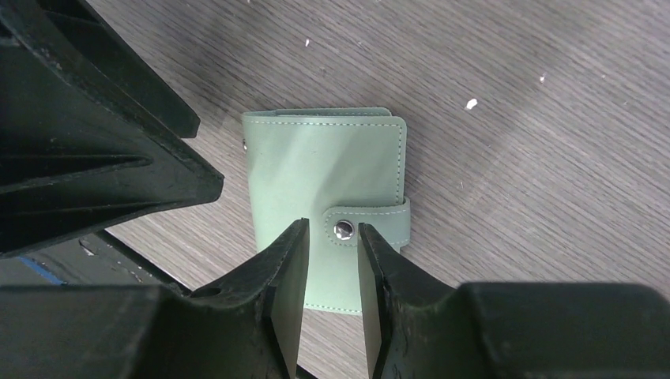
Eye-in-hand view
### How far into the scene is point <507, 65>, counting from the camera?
about 144 mm

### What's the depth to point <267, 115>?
about 157 mm

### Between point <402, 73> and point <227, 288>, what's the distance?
about 122 mm

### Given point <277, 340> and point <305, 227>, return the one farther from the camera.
point <305, 227>

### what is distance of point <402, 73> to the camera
about 154 mm

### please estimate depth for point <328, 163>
about 157 mm

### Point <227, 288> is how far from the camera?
about 76 mm

